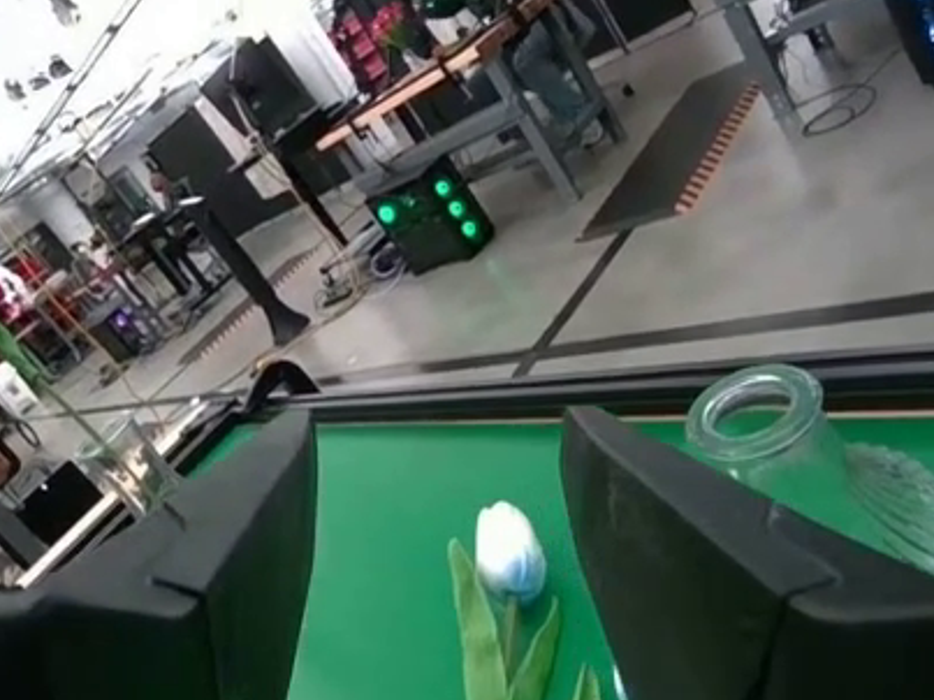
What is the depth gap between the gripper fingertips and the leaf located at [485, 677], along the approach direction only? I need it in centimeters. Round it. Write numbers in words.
Thirteen centimetres.
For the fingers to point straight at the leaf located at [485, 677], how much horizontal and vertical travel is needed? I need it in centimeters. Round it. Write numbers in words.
Right four centimetres, then down eighteen centimetres.
